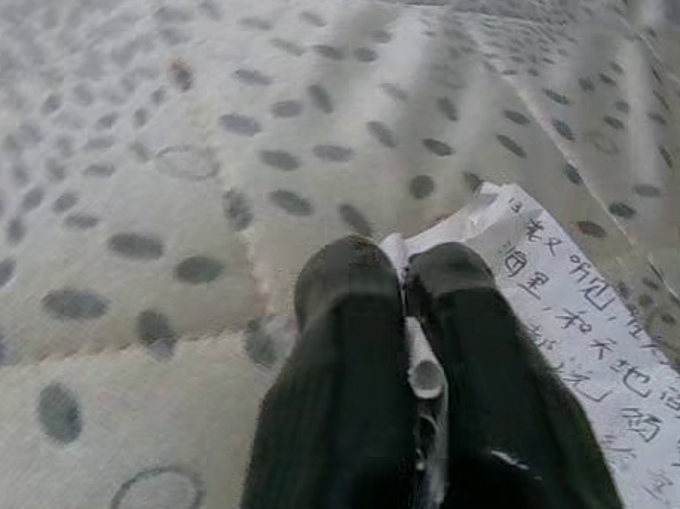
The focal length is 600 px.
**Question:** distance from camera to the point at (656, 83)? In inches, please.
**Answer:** around 8.6 in

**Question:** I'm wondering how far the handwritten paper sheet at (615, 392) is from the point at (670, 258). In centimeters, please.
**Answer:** around 5.3 cm

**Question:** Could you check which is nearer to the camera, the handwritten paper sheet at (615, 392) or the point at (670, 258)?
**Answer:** the handwritten paper sheet at (615, 392)

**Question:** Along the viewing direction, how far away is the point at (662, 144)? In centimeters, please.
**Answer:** around 19.1 cm

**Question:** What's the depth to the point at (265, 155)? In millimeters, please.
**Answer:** around 125 mm

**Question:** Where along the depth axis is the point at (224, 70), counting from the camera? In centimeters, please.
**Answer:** around 13.6 cm

